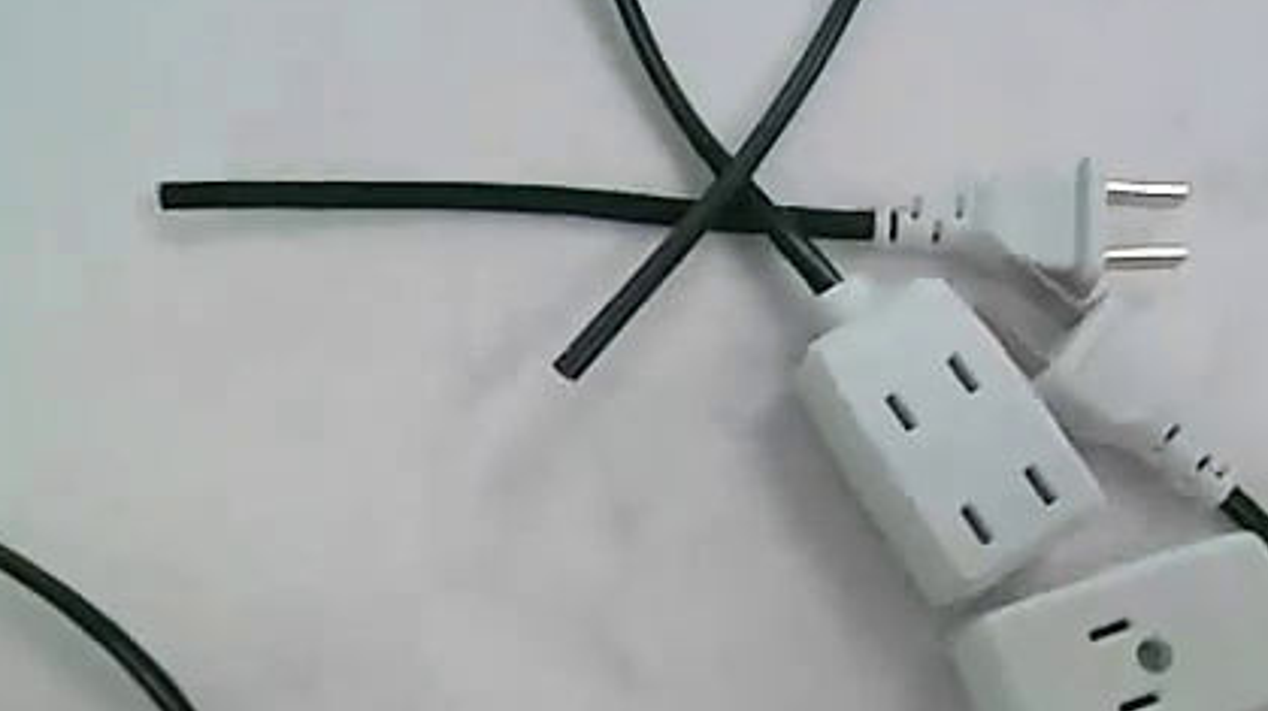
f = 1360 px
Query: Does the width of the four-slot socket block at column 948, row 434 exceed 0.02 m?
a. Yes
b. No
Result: a
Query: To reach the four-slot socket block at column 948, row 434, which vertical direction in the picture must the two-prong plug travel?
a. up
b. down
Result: b
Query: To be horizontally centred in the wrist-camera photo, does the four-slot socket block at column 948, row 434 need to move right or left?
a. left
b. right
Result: a
